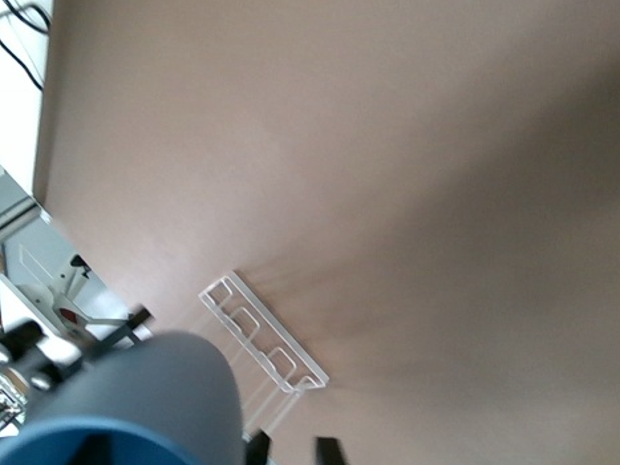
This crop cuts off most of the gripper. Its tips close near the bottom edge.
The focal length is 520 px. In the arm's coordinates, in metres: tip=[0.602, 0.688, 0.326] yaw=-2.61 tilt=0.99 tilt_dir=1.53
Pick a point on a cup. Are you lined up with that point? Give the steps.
Cup: at (179, 405)
Where the gripper would land if it went straight down: (239, 432)
Error right in the picture: about -0.010 m
Error up in the picture: about 0.028 m
Picture right, in the arm's axes = (cos(yaw), sin(yaw)) = (cos(-2.61), sin(-2.61)) = (-0.862, -0.507)
Picture up, in the arm's axes = (-sin(yaw), cos(yaw)) = (0.507, -0.862)
Move = error right * picture right + error up * picture up = -0.010 * (-0.862, -0.507) + 0.028 * (0.507, -0.862) = (0.023, -0.019) m
Goal = tip + move = (0.602, 0.688) + (0.023, -0.019) = (0.625, 0.669) m
Distance to move = sqrt(0.023^2 + (-0.019)^2) = 0.030 m
Lined up (within 0.02 m)? 0.030 >= 0.02, so no
